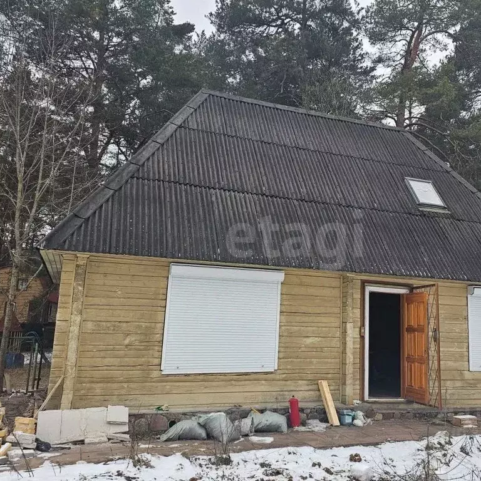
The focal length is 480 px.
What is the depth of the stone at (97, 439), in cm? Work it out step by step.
Edge pixels: (84, 439), (107, 438)
True span ≈ 32.1 cm
Apparent span = √((107 - 84)² + (439 - 438)²) = 23 px
Distance from the camera = focal length × true span / apparent span = 480 × 32.1 / 23 = 669.9 cm
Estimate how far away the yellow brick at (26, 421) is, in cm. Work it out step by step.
Edge pixels: (14, 419), (36, 421)
True span ≈ 29.2 cm
Apparent span = √((36 - 14)² + (421 - 419)²) = 22 px
Distance from the camera = focal length × true span / apparent span = 480 × 29.2 / 22 = 637.1 cm
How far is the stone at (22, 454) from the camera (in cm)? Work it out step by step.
Edge pixels: (7, 456), (35, 451)
True span ≈ 34.0 cm
Apparent span = √((35 - 7)² + (456 - 451)²) = 28 px
Distance from the camera = focal length × true span / apparent span = 480 × 34.0 / 28 = 582.9 cm
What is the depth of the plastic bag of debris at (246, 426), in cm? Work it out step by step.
Edge pixels: (247, 417), (247, 436)
True span ≈ 27.6 cm
Apparent span = 436 - 417 = 19 px
Distance from the camera = focal length × true span / apparent span = 480 × 27.6 / 19 = 697.3 cm
